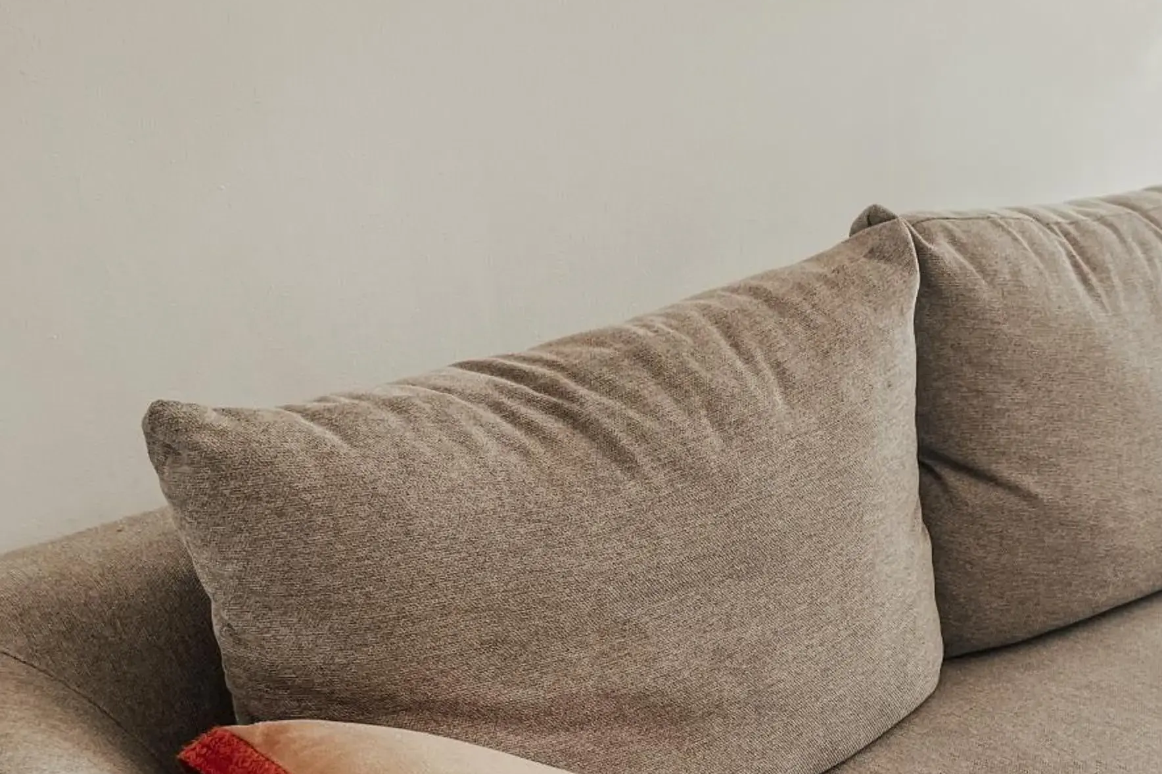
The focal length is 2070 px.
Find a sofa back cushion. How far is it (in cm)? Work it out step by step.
Position in the image: (594, 541)
Edge pixels: (204, 576), (913, 511)
Size in the image = √((913 - 204)² + (576 - 511)²) = 712 px
True size ≈ 51.3 cm
Distance = focal length × true size / size in the image = 2070 × 51.3 / 712 = 149.1 cm
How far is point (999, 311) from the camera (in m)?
1.749
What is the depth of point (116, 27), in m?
1.527
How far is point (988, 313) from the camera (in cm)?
174.4
